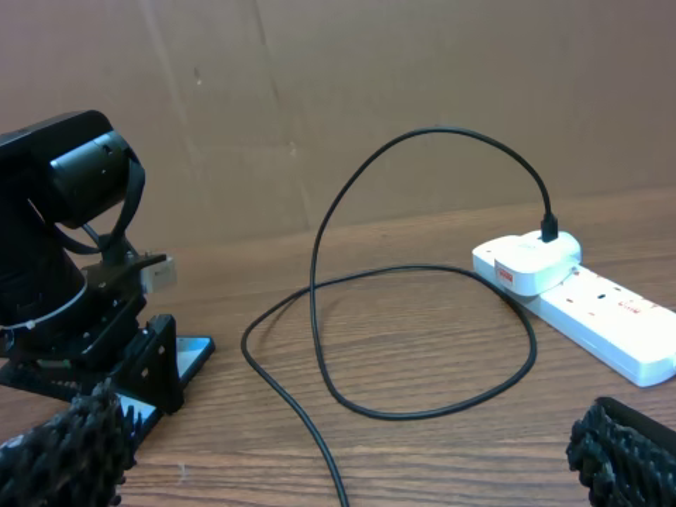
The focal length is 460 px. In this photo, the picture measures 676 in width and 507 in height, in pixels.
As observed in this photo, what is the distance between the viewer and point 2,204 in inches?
11.09

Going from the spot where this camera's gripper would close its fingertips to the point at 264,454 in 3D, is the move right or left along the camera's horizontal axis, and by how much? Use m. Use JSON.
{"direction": "left", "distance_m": 0.057}

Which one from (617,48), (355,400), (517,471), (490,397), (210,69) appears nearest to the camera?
(517,471)

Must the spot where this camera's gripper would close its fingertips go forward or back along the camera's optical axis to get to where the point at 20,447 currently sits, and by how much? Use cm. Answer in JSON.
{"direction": "back", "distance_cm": 2.4}

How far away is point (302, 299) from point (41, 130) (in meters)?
0.278

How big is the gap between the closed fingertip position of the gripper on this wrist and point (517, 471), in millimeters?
220

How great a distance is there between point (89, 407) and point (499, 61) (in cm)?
55.3

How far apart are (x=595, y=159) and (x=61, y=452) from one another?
615 millimetres

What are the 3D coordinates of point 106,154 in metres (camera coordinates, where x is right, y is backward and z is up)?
(-0.157, -0.318, 0.067)

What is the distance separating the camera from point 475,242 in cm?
52.1

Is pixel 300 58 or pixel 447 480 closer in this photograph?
pixel 447 480

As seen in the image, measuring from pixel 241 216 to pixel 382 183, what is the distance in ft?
0.693

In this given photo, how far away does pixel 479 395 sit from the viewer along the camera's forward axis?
12.61 inches

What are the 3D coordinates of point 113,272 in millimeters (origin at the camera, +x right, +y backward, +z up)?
(-173, -363, -15)

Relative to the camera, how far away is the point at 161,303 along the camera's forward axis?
21.85 inches

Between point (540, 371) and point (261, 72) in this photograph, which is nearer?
point (540, 371)

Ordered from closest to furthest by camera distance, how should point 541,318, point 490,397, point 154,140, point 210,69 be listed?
1. point 490,397
2. point 541,318
3. point 210,69
4. point 154,140

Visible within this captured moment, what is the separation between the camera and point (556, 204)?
22.03 inches

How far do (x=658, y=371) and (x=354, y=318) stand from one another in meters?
0.248

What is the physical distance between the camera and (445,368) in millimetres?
355

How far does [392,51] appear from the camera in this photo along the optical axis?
53.6 centimetres

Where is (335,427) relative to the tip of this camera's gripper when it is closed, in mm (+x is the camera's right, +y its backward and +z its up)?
(-7, -234, -90)

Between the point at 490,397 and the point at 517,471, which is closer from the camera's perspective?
the point at 517,471

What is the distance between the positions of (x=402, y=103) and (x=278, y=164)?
0.184m

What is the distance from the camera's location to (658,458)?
0.232ft

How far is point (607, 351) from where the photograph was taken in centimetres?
31.2

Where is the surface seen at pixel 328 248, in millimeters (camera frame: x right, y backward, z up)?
(-11, -589, 6)
